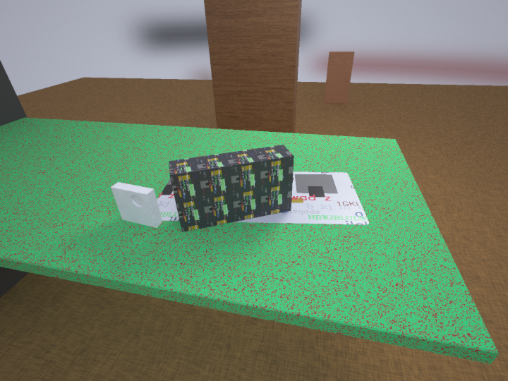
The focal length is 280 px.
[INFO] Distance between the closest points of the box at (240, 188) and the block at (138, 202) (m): 0.038
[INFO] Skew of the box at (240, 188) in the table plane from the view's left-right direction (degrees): 16
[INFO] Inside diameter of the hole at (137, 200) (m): 0.029
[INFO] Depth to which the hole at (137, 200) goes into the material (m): 0.004
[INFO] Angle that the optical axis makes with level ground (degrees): 33
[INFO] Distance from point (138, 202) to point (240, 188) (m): 0.206
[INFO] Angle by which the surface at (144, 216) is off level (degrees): 90
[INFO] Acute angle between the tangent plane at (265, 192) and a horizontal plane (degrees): 90
